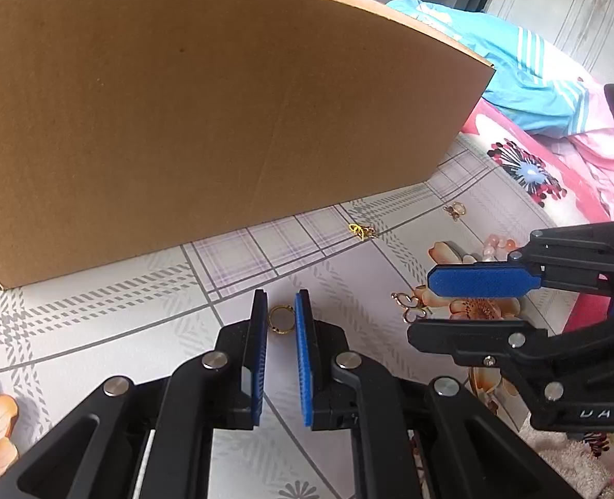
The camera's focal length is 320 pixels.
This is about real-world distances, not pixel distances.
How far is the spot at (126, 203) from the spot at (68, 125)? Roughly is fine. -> ~40 millimeters
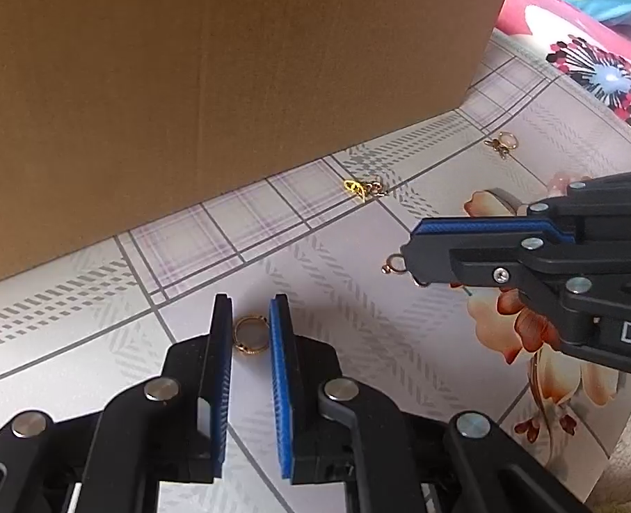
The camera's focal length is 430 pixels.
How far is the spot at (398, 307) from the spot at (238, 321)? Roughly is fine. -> ~56 millimeters
